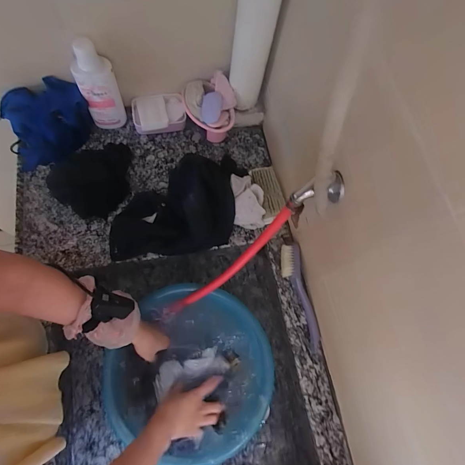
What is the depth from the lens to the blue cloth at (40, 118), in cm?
68.8
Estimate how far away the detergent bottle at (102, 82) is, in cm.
66.2
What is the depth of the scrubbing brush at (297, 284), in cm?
63.6
